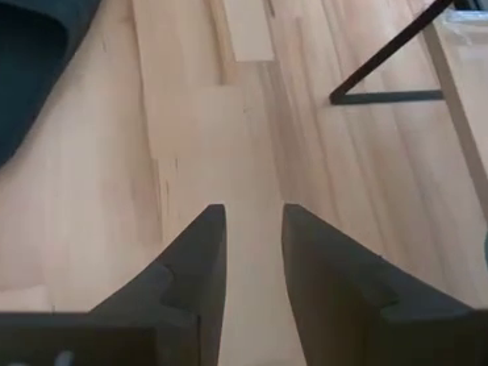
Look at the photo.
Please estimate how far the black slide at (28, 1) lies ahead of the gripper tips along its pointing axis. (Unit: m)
0.248m forward.
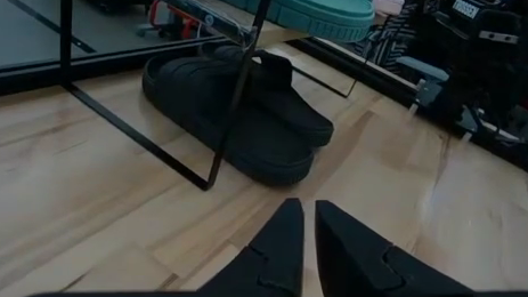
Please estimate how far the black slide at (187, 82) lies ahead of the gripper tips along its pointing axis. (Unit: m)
0.310m forward.
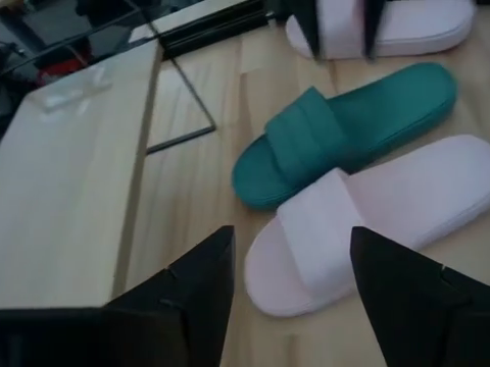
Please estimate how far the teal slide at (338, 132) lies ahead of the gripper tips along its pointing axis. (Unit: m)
0.223m forward.
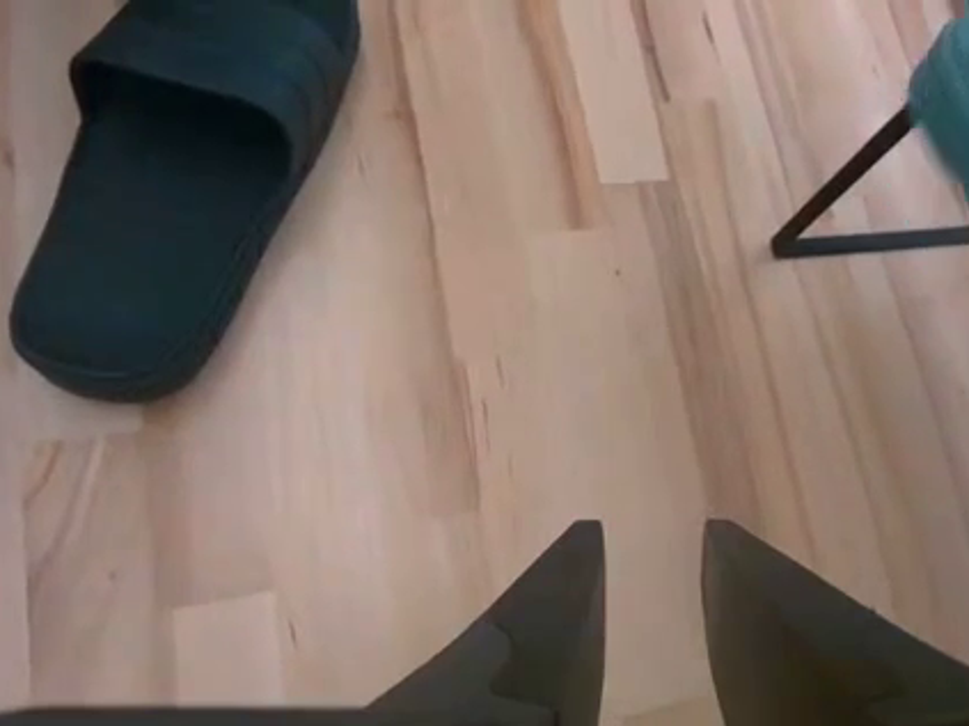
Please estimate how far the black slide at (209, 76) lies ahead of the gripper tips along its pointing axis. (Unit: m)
0.244m forward.
